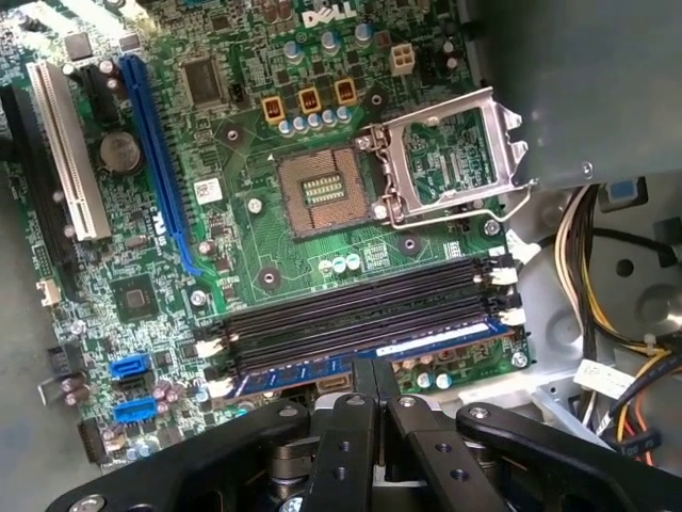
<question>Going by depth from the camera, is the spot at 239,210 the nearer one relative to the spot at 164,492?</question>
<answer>No.</answer>
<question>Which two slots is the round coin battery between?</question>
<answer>The coin battery is between the long white slot and the long blue slot.</answer>
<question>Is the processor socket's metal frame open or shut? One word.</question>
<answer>Open</answer>
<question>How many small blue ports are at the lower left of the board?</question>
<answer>There are two small blue ports.</answer>
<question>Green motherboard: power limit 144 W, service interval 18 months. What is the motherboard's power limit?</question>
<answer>144 W</answer>
